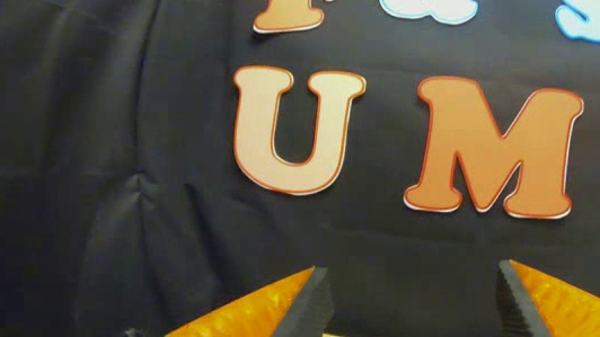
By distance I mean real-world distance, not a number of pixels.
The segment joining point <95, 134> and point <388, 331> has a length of 0.837 metres.
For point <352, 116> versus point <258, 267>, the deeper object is point <258, 267>.
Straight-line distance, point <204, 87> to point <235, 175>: 0.263 metres.
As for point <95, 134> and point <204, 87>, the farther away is point <204, 87>.
